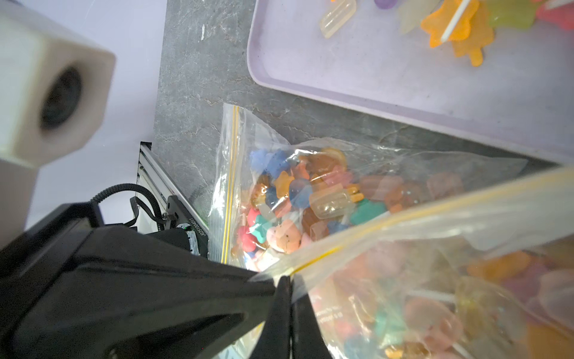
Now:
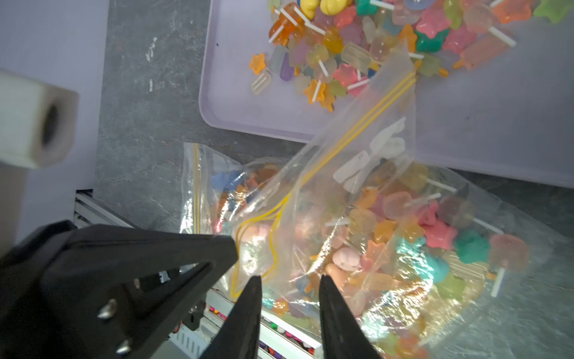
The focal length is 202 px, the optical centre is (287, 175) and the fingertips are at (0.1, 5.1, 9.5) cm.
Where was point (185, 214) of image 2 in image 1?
[218, 192]
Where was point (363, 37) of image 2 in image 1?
out of view
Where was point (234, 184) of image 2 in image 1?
[277, 169]
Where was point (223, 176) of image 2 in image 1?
[265, 155]
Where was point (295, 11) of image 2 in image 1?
out of view
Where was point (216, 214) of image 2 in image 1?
[250, 200]
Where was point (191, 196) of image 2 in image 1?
[226, 171]
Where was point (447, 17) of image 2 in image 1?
out of view
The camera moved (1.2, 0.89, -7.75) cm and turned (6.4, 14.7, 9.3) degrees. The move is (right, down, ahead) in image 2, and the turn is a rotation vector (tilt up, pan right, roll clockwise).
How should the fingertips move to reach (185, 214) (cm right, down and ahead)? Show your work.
Same point in image 1: (218, 192)
Lens distortion: small
Without the rotation = (218, 192) rotated by (-6.4, -14.7, -9.3) degrees = (157, 236)
Parallax in x = 157 − 185 = -28 px
Pixels from centre = 157 − 287 = -130 px
Depth = (focal length × move right − pixels from centre × move ahead) / parallax = (202 × 1.2 − (-130) × (-7.75)) / (-28) = (242.4 − 1007.5) / (-28) = -765.1 / (-28) = 27.3 cm
Right of the camera ≈ -13.7 cm
Down from the camera ≈ 5.0 cm
From the fingertips = (right, down, depth) − fingertips = (-13.7, 5.0, 27.3) − (0.1, 5.1, 9.5) = (-13.8, -0.1, 17.8) cm
If I closed now, would that point be between the fingertips? no
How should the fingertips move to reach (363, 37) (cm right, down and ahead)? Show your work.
Same point in image 1: out of view, so can't triangulate
Depth ≈ 17.8 cm
Right of the camera ≈ 6.7 cm
Down from the camera ≈ -11.3 cm
From the fingertips = (right, down, depth) − fingertips = (6.7, -11.3, 17.8) − (0.1, 5.1, 9.5) = (6.6, -16.4, 8.3) cm
If I closed now, would that point be between the fingertips? no
